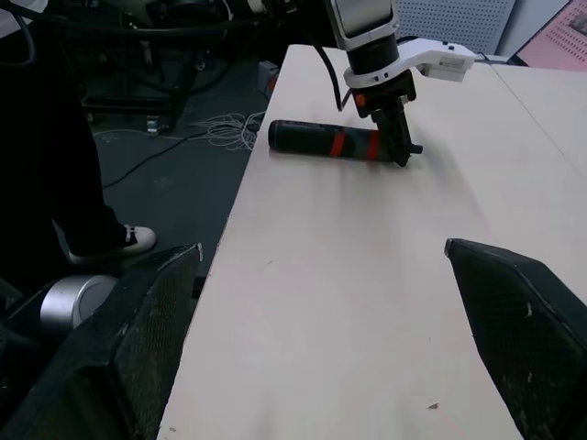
The camera's distance to the surface at x=424, y=214 comes out to 34.1cm.
distance from the surface at x=496, y=304 to the surface at x=424, y=214 is roughly 27.7cm
Measured point to point, the surface at x=499, y=362 and the surface at x=442, y=132 are 42.3cm apart.
Of the surface at x=442, y=132 and the surface at x=326, y=192, the camera is closer to the surface at x=326, y=192.
The camera sees the surface at x=499, y=362 at a depth of 7.7cm.
The surface at x=420, y=406 sits 21.6cm from the camera.
